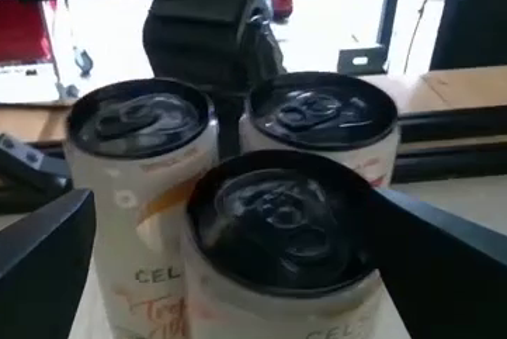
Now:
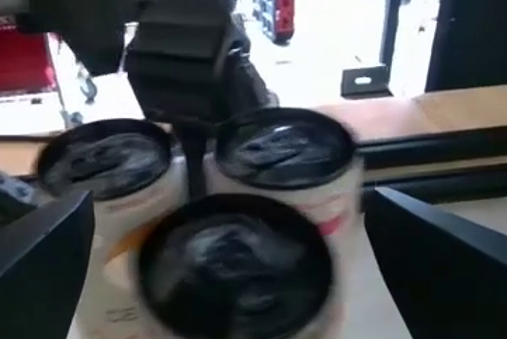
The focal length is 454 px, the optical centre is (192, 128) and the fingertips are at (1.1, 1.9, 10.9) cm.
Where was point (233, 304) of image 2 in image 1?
[283, 254]
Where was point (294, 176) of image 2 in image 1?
[333, 138]
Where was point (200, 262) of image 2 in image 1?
[247, 212]
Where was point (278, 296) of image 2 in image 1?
[330, 248]
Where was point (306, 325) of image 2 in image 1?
[359, 278]
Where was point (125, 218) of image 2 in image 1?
[160, 178]
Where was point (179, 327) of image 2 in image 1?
[229, 271]
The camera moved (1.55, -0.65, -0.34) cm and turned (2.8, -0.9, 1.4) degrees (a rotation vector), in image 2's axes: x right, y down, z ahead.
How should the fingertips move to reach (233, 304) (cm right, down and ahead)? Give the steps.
Match in image 1: (283, 254)
Lens distortion: small
Corrected for the turn = (283, 254) rotated by (-2.8, 0.9, -1.4) degrees = (295, 276)
Shift in x = 295 - 233 = 62 px
Pixels from centre = 295 - 192 = 103 px
Depth = (focal length * move right - pixels from centre * move ahead) / shift = (454 * 1.55 - 103 * (-0.34)) / 62 = (703.7 - (-35.02)) / 62 = 738.72 / 62 = 11.9 cm
Right of the camera = (x - centre x) * depth / focal length = (233 - 192) * 11.9 / 454 = 1.1 cm
Down from the camera = (y - centre y) * depth / focal length = (304 - 128) * 11.9 / 454 = 4.6 cm
From the fingertips = (right, down, depth) - fingertips = (1.1, 4.6, 11.9) - (1.1, 1.9, 10.9) = (0.0, 2.7, 1.0) cm
Would the fingertips close on that exact spot? no
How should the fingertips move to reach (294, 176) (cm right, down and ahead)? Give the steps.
Match in image 1: (333, 138)
Lens distortion: small
Corrected for the turn = (333, 138) rotated by (-2.8, 0.9, -1.4) degrees = (342, 157)
Shift in x = 342 - 294 = 48 px
Pixels from centre = 342 - 192 = 150 px
Depth = (focal length * move right - pixels from centre * move ahead) / shift = (454 * 1.55 - 150 * (-0.34)) / 48 = (703.7 - (-51)) / 48 = 754.7 / 48 = 15.7 cm
Right of the camera = (x - centre x) * depth / focal length = (294 - 192) * 15.7 / 454 = 3.5 cm
Down from the camera = (y - centre y) * depth / focal length = (176 - 128) * 15.7 / 454 = 1.7 cm
From the fingertips = (right, down, depth) - fingertips = (3.5, 1.7, 15.7) - (1.1, 1.9, 10.9) = (2.4, -0.2, 4.8) cm
Would the fingertips close on that exact spot? no
